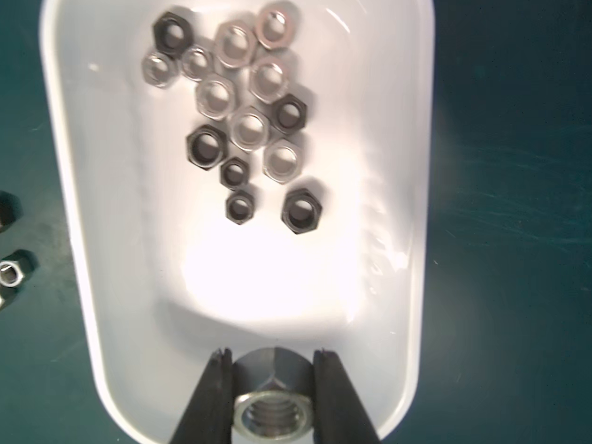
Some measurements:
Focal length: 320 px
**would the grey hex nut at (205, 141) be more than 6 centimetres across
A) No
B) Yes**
A

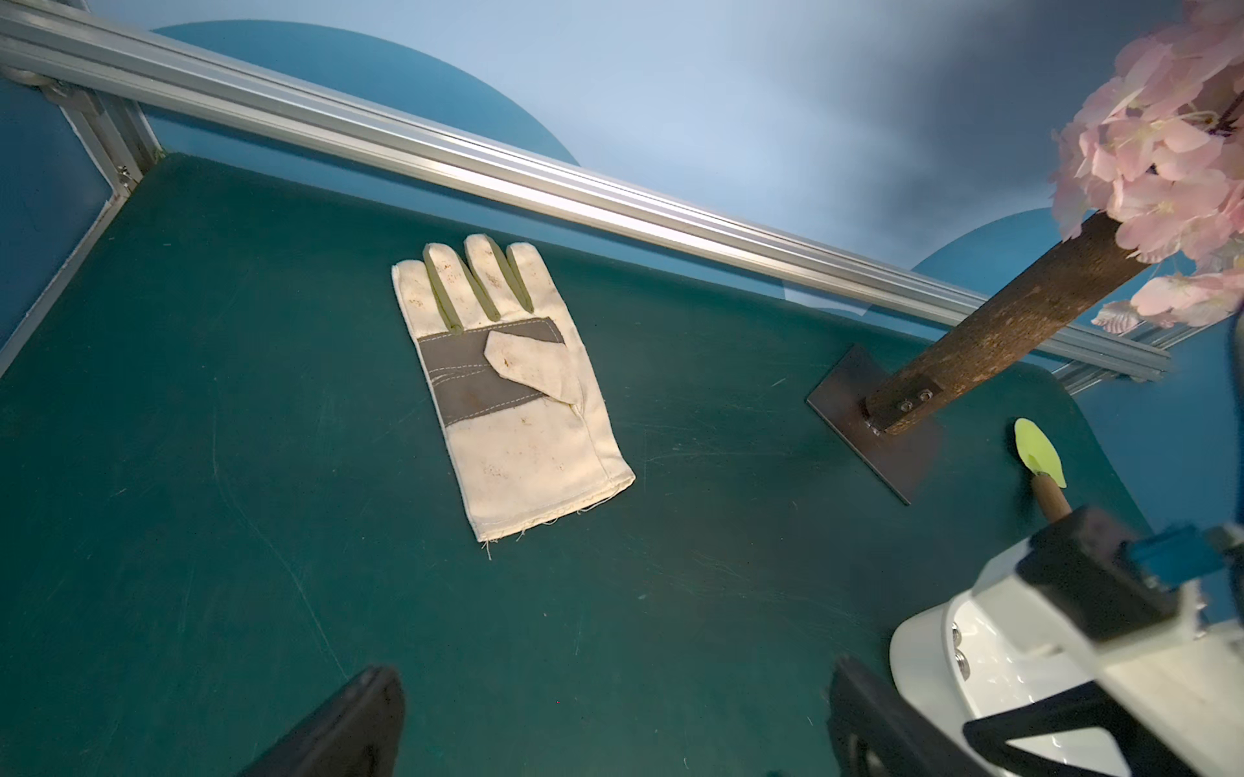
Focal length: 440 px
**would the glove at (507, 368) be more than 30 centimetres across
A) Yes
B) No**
B

